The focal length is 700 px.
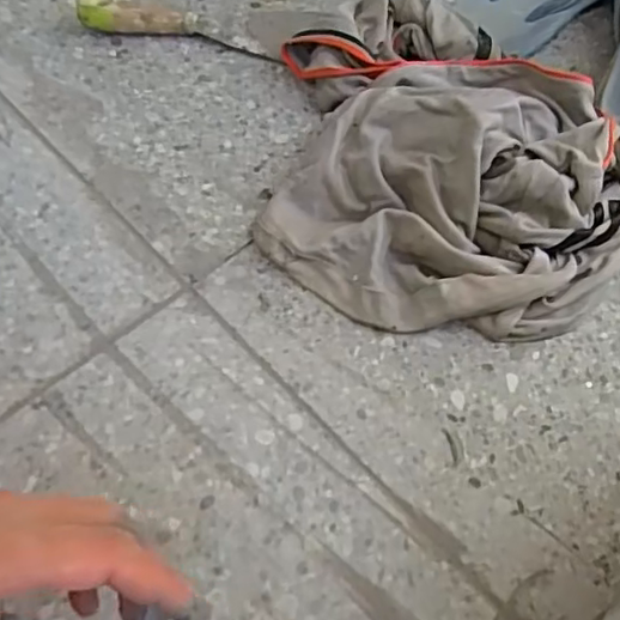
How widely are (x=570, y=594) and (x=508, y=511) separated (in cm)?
4.8

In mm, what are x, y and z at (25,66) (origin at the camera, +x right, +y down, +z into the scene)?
(-213, -189, 560)

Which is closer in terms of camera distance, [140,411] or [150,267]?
[140,411]

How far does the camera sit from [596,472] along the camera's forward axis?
37.2 centimetres

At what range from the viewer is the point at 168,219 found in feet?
1.563

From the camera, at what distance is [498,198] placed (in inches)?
16.57

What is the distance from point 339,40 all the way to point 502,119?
0.143m

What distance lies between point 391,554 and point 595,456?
0.402 ft

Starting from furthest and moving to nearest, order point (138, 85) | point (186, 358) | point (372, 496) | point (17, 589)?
1. point (138, 85)
2. point (186, 358)
3. point (372, 496)
4. point (17, 589)

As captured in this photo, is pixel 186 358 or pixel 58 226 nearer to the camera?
pixel 186 358

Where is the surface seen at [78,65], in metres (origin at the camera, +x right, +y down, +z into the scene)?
(-0.173, -0.190, 0.554)

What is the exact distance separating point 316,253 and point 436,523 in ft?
0.566

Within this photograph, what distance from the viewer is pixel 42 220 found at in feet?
1.584

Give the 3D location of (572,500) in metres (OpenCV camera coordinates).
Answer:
(0.141, 0.101, 0.366)

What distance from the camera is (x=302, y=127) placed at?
1.670 ft

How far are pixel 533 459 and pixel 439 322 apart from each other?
0.305 ft

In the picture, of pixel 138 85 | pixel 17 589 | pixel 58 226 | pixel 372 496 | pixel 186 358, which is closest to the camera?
pixel 17 589

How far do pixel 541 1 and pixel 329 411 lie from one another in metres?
0.394

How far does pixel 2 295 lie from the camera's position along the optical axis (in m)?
0.456

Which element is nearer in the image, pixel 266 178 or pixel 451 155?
pixel 451 155

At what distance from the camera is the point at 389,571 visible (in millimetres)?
360

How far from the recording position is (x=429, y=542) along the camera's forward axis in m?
0.364

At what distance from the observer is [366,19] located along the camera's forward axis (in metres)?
0.500
